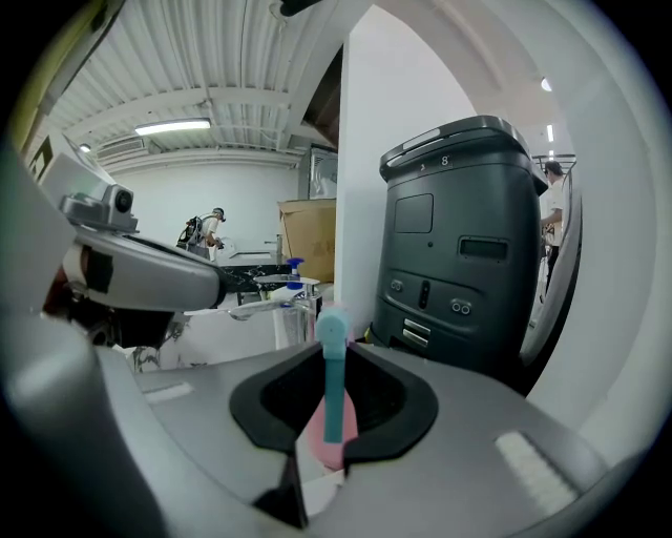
Q: Please tell me the depth of the point at 420,282 as seen from the camera. Use inches. Round it. Say it as you would aloud.
A: eighteen inches
Q: Need the farther of the point at 463,348 and the point at 341,152 from the camera.
A: the point at 341,152
Q: Depth reading at the point at 280,133? Use inches. Round it. Say it as you would aloud.
A: seventy-six inches
Q: Estimate how far from the lens the point at 224,153 is. Use inches. Round it. Say it as you would aloud.
A: eighty-four inches
Q: Determine the additional camera distance of the point at 285,164 over the point at 457,358. Use inches. Round it. Say it as you would aloud.
A: ninety-nine inches
